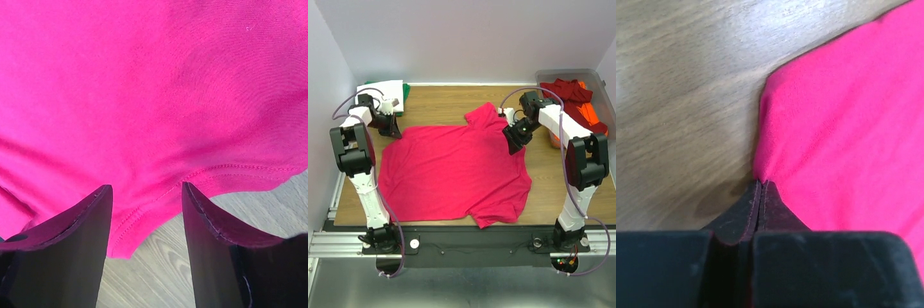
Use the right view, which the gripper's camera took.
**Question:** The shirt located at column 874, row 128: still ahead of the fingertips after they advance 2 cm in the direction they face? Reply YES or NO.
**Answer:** YES

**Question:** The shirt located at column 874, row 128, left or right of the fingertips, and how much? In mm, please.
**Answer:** 78 mm to the right

